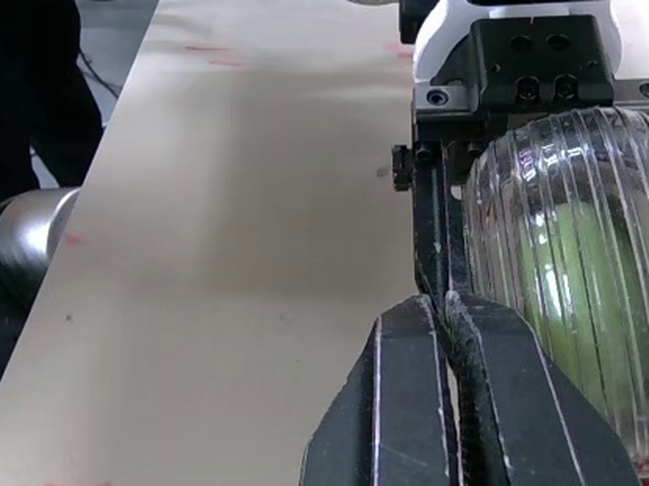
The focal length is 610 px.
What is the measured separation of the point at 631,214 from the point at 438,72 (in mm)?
83

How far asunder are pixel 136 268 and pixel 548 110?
15.6 cm

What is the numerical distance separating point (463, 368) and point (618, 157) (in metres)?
0.051

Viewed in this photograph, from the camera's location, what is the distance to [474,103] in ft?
0.477

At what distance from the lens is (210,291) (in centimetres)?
21.9

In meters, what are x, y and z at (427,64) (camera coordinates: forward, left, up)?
(0.167, -0.028, 0.049)

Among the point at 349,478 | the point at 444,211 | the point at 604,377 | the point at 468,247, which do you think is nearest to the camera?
the point at 349,478

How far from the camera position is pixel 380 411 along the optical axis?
0.065m

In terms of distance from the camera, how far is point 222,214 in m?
0.239

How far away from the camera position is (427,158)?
0.517 ft

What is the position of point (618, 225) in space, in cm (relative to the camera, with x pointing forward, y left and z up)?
(9.7, -4.9, 0.3)

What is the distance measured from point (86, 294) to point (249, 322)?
6.2 centimetres

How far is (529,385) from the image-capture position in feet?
0.220

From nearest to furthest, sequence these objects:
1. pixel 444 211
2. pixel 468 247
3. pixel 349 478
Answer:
pixel 349 478, pixel 468 247, pixel 444 211

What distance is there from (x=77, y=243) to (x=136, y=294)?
0.120ft

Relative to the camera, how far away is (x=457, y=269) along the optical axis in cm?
14.2

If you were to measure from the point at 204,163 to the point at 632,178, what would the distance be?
0.616 feet

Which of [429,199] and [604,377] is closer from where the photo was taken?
[604,377]

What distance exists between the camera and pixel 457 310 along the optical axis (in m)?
0.092

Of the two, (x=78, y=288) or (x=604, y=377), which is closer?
(x=604, y=377)

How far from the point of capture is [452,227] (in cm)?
14.7

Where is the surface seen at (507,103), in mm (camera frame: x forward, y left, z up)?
(139, -42, 32)

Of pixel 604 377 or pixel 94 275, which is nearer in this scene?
pixel 604 377
